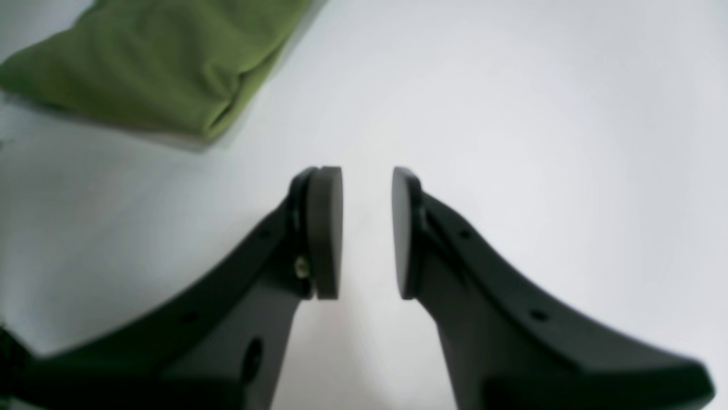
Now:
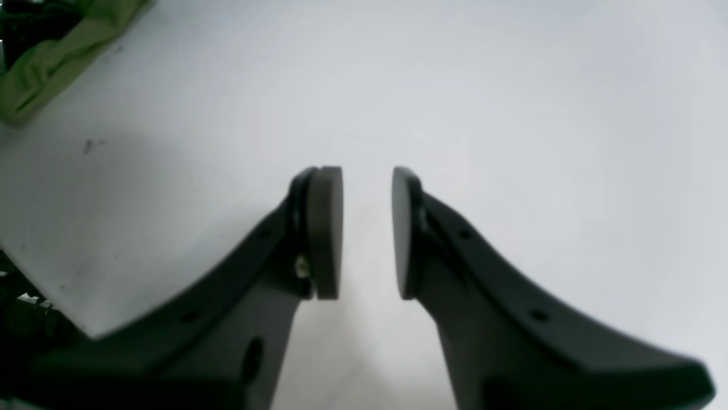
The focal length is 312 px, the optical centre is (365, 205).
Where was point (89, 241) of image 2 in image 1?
out of view
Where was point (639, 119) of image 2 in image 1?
[523, 98]
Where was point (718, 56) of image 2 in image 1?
[590, 41]
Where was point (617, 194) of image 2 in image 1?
[502, 165]
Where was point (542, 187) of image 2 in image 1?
[437, 163]
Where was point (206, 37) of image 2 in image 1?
hidden
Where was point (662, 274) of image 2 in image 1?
[539, 234]
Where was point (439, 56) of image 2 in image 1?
[348, 46]
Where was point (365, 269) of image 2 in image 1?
hidden
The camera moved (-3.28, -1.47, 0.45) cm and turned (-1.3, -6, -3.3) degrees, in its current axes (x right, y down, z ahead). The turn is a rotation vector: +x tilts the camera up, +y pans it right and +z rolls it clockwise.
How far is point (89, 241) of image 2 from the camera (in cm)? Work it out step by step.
Match in image 1: out of view, so can't triangulate
Depth by eye ≈ 19.6 cm
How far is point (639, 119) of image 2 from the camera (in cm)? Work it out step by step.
Match in image 1: (523, 98)
Lens distortion: small
With the camera's turn undone = (523, 98) rotated by (1.3, 6, 3.3) degrees = (575, 94)
Disparity in x = 575 − 639 = -64 px
Pixels from centre = 575 − 365 = 210 px
Depth = (focal length × move right − pixels from centre × move ahead) / disparity = (312 × (-3.28) − 210 × 0.45) / (-64) = (-1023.36 − 94.5) / (-64) = -1117.86 / (-64) = 17.5 cm
